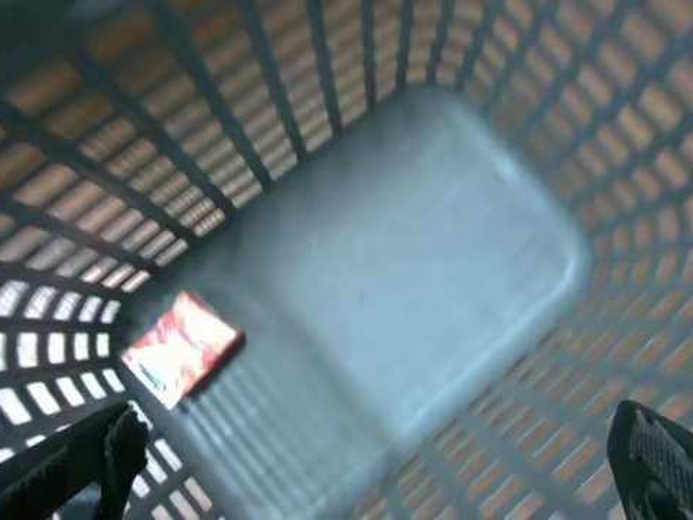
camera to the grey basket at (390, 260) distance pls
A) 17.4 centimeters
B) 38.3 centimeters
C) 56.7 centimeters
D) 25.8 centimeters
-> B)
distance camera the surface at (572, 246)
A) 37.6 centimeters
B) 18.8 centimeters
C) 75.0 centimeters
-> A)
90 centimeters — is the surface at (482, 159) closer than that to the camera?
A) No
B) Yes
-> B)
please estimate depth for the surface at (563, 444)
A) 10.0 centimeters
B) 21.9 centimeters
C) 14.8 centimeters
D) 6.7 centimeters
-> B)
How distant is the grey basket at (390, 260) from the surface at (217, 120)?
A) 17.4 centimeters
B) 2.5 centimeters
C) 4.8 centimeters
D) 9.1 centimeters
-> A)
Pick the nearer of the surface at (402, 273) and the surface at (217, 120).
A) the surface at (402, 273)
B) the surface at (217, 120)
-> B)
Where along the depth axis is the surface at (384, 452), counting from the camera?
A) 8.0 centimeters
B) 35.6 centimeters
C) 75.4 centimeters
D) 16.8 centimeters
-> B)
